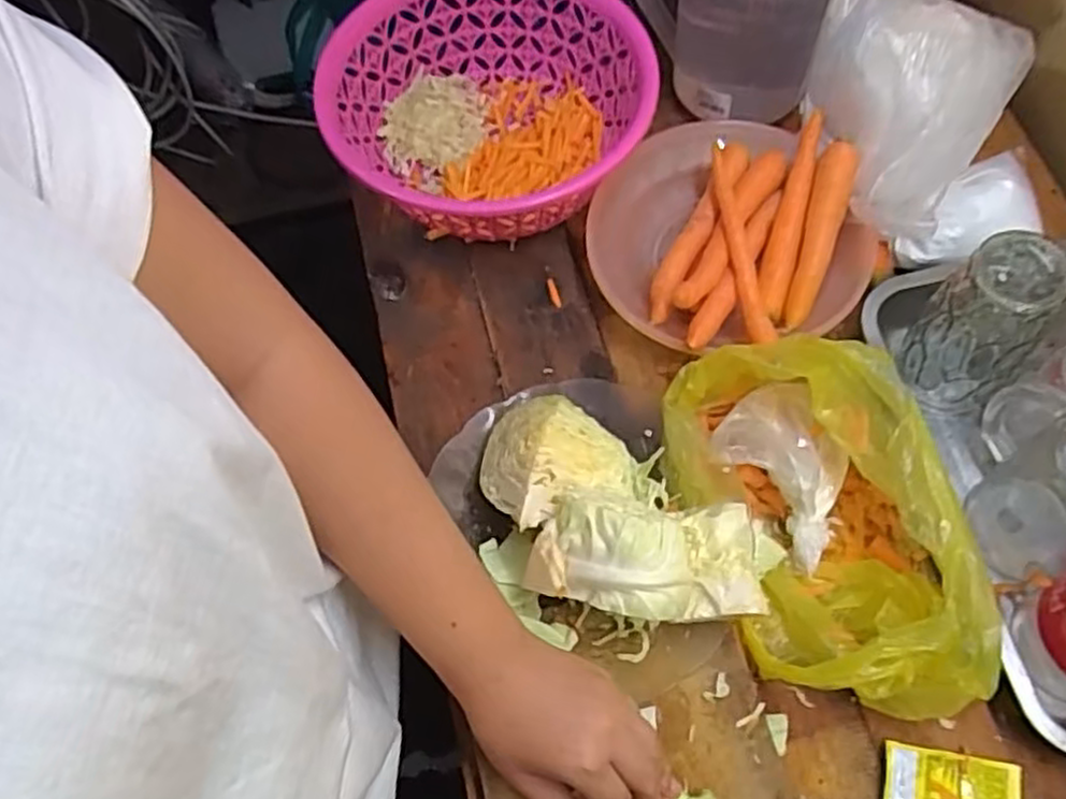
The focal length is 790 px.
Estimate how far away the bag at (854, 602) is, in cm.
50.4
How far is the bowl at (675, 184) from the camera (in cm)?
61.6
